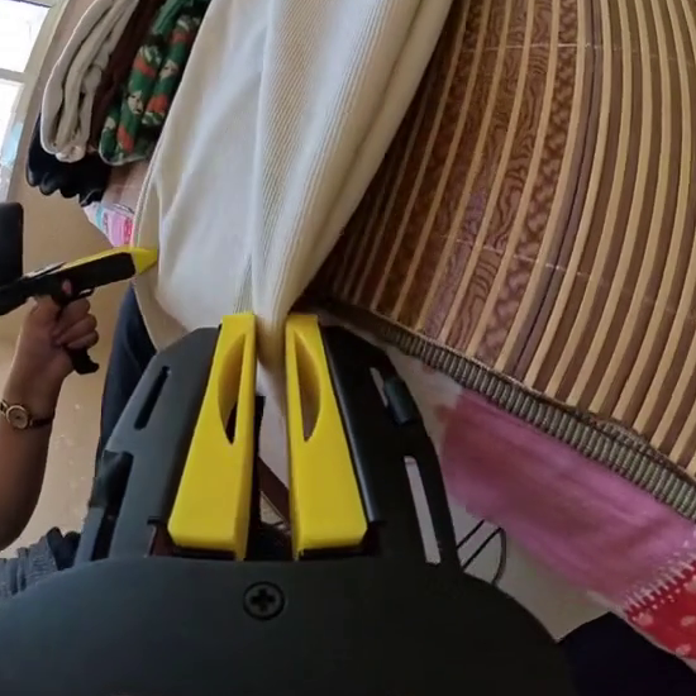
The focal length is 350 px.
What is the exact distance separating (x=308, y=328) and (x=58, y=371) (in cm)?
31.3

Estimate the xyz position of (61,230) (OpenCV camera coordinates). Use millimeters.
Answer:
(-1104, -463, 1023)

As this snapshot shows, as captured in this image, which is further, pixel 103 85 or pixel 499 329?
pixel 103 85

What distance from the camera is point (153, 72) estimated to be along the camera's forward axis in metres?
0.303

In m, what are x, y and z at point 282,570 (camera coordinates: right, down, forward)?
(-0.009, 0.035, 0.050)

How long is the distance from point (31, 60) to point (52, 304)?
1482mm

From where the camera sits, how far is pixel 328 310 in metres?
0.165

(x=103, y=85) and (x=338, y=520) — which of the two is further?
(x=103, y=85)

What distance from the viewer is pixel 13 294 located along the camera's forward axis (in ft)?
0.696

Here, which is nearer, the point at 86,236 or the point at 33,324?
the point at 33,324

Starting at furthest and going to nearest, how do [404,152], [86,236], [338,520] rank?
1. [86,236]
2. [404,152]
3. [338,520]

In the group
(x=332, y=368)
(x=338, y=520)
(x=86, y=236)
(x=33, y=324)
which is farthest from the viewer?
(x=86, y=236)

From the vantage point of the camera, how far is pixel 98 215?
589 millimetres

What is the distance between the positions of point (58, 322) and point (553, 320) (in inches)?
14.31

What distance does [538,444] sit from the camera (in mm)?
108

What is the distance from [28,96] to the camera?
0.720 metres

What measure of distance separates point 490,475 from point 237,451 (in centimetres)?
9.8

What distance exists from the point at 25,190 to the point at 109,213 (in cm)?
90.0

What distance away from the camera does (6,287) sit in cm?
20.8

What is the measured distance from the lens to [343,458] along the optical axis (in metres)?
0.076

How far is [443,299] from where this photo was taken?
0.128 meters

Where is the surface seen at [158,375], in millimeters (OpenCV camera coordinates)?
(-49, 8, 84)

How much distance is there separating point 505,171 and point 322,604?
0.439 ft
